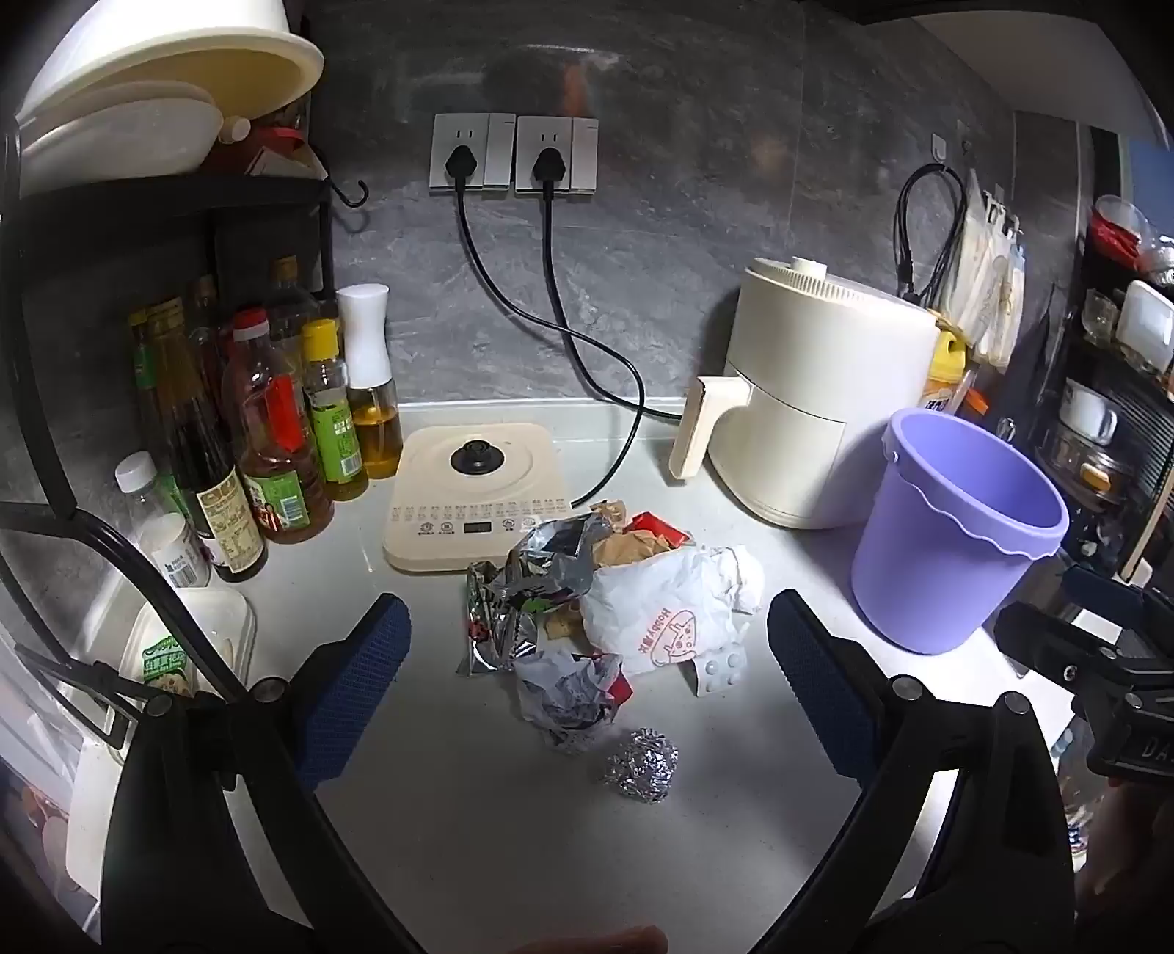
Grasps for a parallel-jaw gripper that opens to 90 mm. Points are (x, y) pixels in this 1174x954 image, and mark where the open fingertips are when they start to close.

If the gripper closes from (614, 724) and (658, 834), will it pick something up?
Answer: No

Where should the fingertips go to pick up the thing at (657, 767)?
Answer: [[591, 756], [682, 796]]

